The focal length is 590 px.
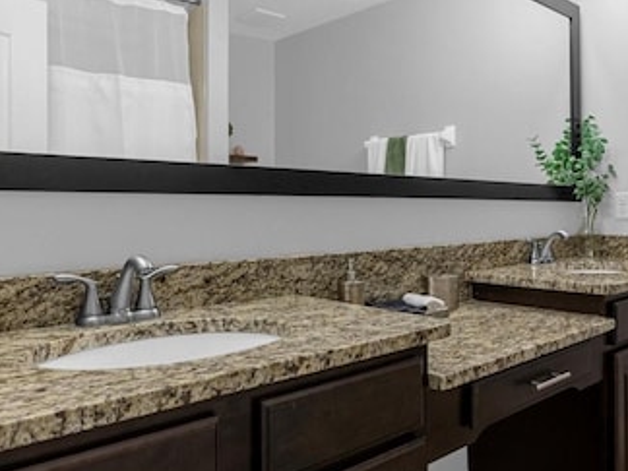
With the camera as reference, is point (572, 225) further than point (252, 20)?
Yes

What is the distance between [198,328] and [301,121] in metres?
0.65

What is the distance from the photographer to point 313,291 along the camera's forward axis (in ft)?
5.31

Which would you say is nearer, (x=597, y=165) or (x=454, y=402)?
(x=454, y=402)

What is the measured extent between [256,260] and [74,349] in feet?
1.52

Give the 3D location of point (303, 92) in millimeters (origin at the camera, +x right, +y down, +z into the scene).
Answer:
(-20, -393, 1641)

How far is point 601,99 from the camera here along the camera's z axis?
2.49 meters

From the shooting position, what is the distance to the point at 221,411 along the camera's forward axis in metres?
0.88

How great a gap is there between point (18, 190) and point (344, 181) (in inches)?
30.9

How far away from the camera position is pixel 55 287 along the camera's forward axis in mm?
1270

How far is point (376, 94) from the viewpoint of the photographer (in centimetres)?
183

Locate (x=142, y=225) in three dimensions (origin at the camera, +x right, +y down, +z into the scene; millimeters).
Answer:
(-360, -25, 1401)

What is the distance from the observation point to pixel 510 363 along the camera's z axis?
131 centimetres

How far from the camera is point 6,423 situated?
72 centimetres

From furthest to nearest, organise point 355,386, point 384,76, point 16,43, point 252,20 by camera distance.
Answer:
point 384,76 → point 252,20 → point 16,43 → point 355,386

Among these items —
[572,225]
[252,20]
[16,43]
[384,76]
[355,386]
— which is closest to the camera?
[355,386]

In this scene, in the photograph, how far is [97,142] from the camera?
1.34 meters

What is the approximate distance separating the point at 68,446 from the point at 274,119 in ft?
3.28

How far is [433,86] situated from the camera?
1.99m

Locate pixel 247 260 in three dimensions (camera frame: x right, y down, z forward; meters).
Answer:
(-0.15, 0.06, 1.51)

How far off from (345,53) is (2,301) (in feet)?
3.44

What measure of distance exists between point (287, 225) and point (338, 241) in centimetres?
17

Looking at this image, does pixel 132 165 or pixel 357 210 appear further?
pixel 357 210
